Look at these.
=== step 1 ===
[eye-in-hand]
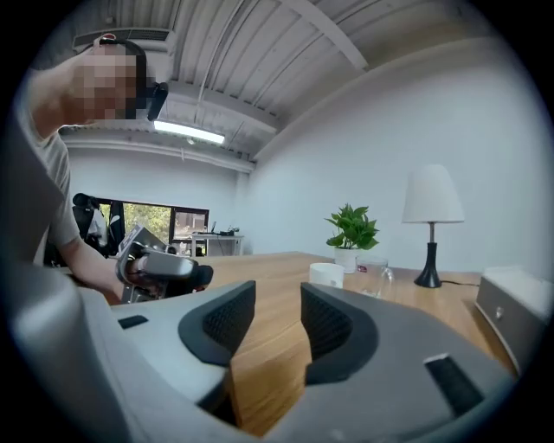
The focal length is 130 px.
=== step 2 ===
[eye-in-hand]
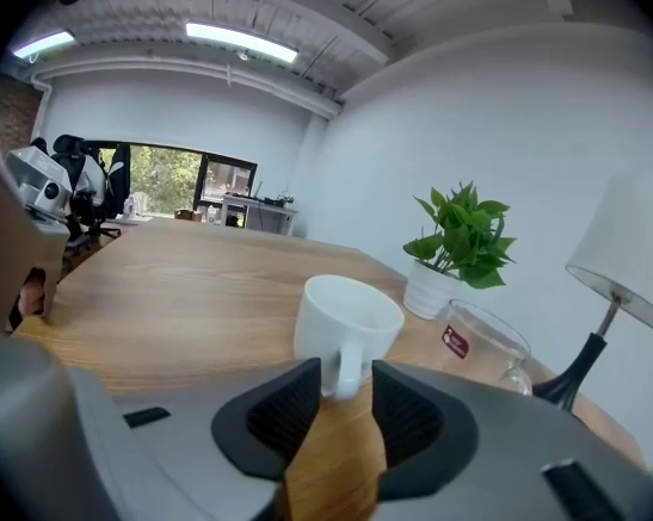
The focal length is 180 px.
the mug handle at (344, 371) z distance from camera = 0.09 m
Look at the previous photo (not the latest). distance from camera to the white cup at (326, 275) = 0.24 m
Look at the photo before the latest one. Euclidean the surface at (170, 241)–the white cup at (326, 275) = 3.50 m
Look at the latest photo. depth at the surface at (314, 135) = 2.63 m
